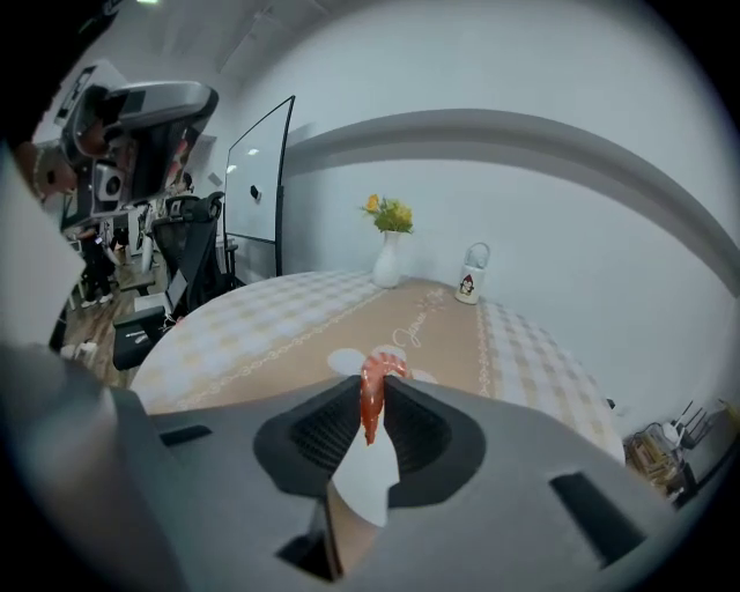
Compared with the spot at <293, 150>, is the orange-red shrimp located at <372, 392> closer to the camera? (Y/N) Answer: Y
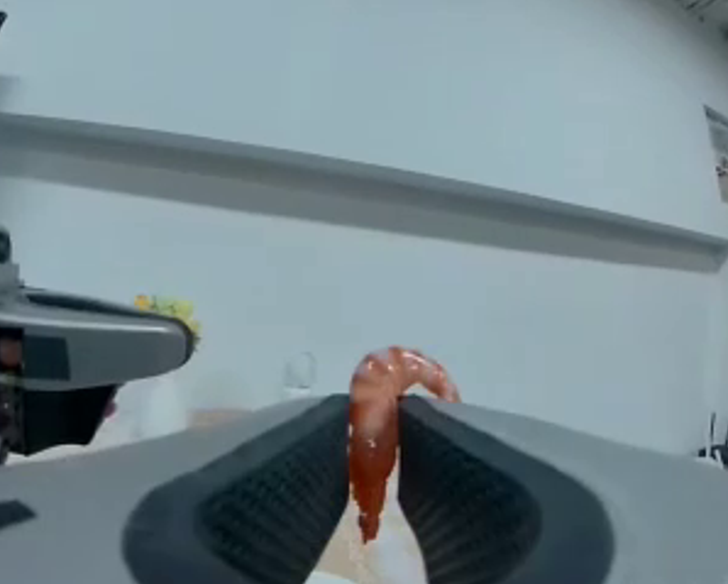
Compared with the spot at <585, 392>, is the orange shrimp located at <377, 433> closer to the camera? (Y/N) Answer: Y
